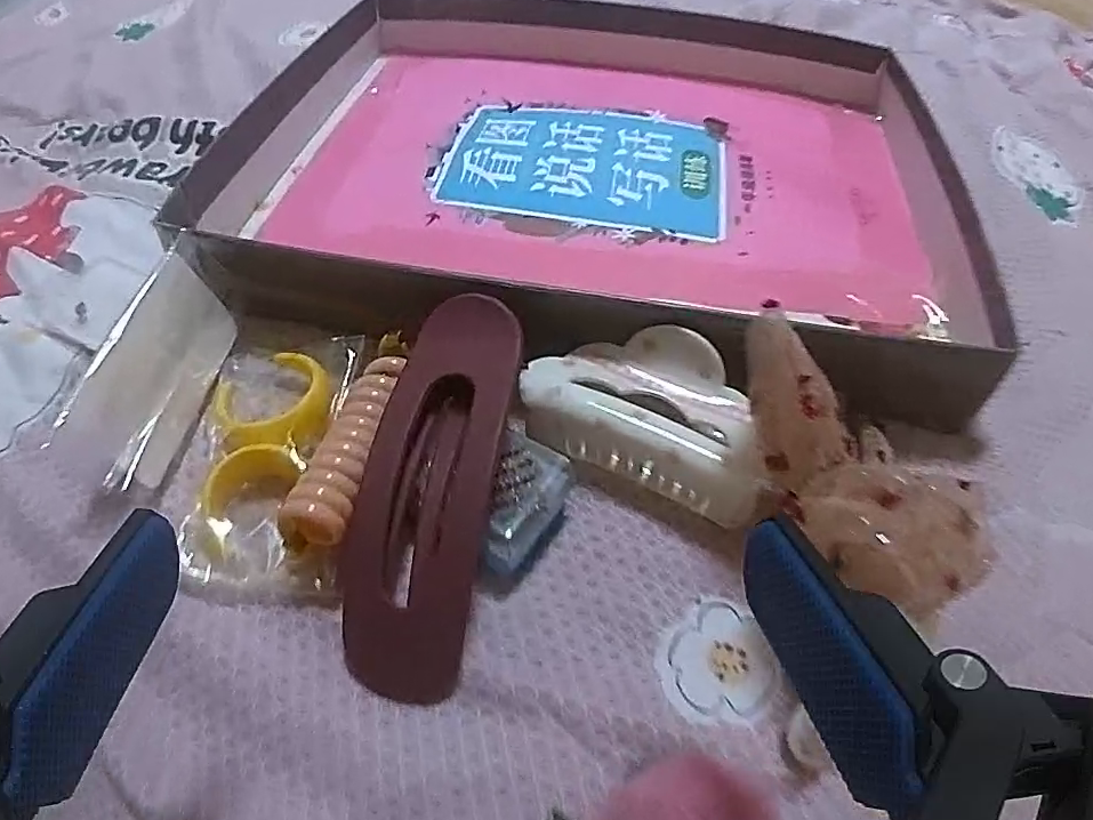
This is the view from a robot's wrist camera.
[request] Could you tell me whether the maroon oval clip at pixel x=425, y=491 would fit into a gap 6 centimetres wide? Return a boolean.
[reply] true
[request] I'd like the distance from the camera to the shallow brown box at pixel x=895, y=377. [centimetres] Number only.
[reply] 18.5
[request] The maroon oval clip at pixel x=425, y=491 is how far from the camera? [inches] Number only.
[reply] 6.8
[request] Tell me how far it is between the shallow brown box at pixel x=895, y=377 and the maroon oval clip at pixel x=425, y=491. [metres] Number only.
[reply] 0.145
